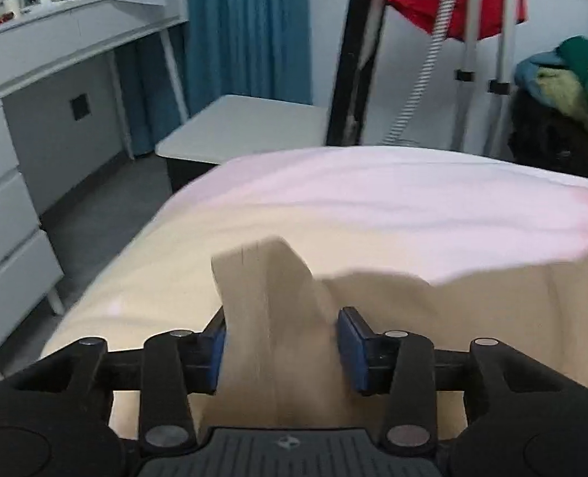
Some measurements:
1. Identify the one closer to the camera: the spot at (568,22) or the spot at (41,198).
spot at (568,22)
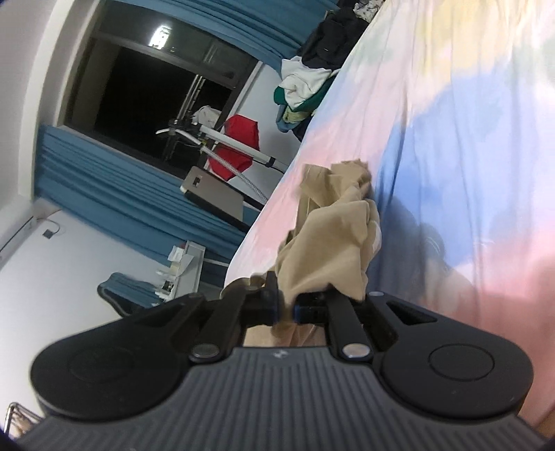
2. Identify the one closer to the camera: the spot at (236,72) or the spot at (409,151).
spot at (409,151)
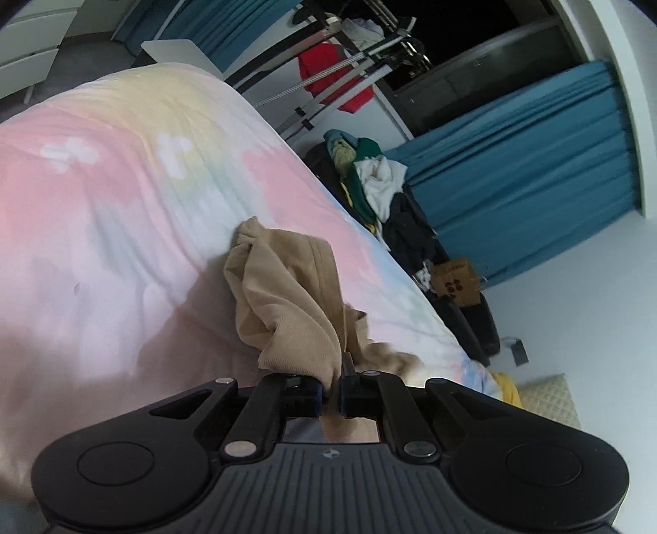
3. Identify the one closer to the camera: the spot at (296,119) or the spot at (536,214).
spot at (296,119)
